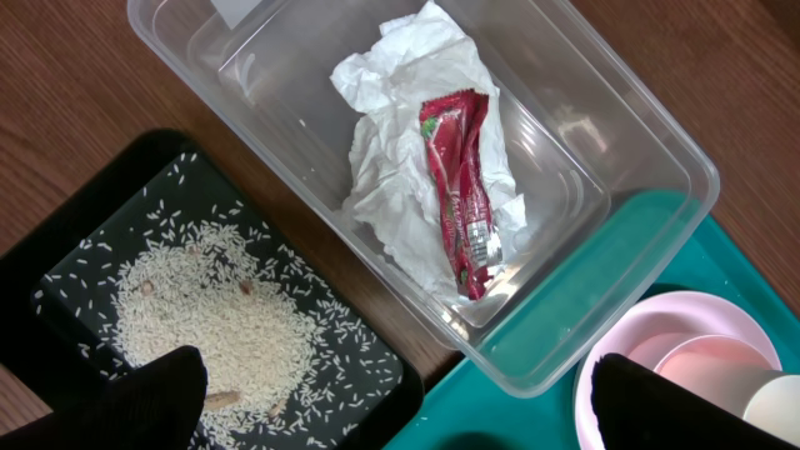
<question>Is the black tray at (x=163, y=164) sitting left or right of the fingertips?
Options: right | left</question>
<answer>left</answer>
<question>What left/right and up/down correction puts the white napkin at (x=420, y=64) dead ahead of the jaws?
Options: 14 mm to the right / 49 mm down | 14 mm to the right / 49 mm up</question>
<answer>14 mm to the right / 49 mm up</answer>
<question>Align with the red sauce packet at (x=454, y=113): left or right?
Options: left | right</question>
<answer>right</answer>
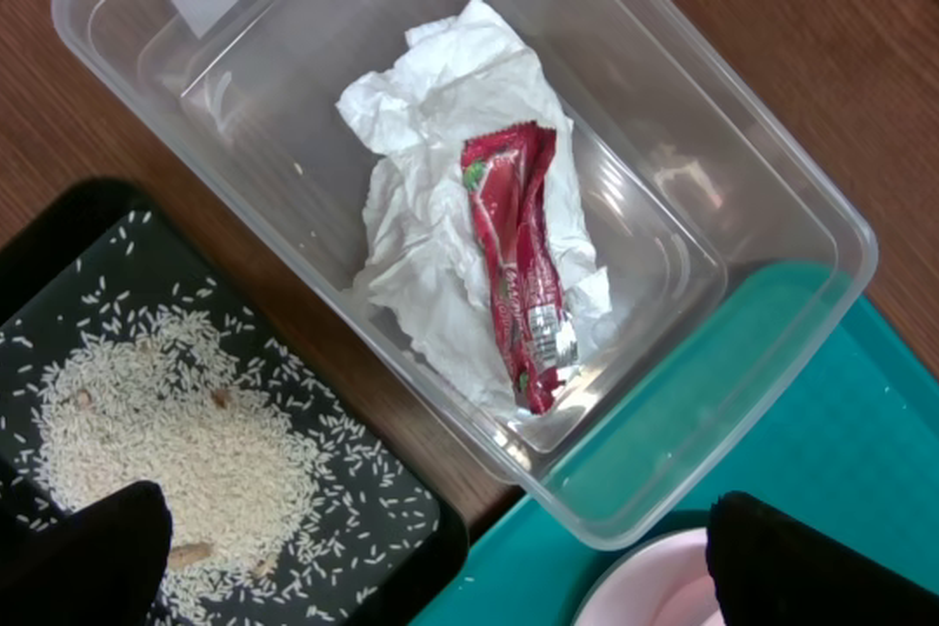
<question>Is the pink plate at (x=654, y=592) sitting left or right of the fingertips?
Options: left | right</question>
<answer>right</answer>
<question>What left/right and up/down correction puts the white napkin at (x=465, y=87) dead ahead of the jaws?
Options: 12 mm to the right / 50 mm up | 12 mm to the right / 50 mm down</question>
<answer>12 mm to the right / 50 mm up</answer>
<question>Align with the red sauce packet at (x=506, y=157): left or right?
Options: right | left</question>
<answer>right</answer>
